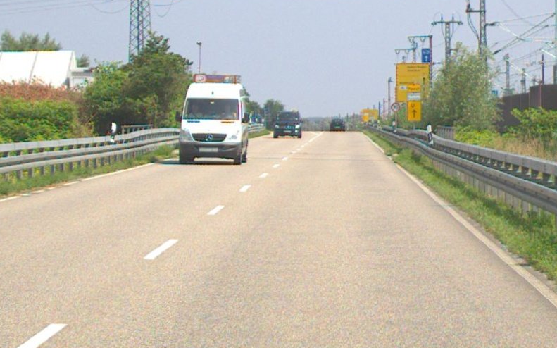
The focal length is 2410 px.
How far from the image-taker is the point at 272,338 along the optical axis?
16.4m

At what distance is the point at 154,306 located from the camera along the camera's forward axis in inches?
748

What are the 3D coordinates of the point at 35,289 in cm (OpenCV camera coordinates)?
(-206, 97, 2063)

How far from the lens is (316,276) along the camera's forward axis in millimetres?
22805

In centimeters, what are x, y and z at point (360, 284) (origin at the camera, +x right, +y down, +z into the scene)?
(74, 99, 2172)

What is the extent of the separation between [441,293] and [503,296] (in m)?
0.65

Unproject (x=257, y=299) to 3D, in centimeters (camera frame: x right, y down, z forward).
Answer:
(-17, 102, 1984)

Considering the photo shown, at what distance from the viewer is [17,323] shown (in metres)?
17.4

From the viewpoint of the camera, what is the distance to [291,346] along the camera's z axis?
15860 millimetres

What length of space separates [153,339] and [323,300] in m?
3.74

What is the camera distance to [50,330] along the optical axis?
1679cm

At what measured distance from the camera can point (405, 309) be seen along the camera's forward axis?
18937mm

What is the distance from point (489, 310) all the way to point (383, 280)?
11.3 ft

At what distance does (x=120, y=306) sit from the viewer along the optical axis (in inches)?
746

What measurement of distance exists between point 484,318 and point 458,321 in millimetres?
395

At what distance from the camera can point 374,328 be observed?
17.1m

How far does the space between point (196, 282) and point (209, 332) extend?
4930 mm
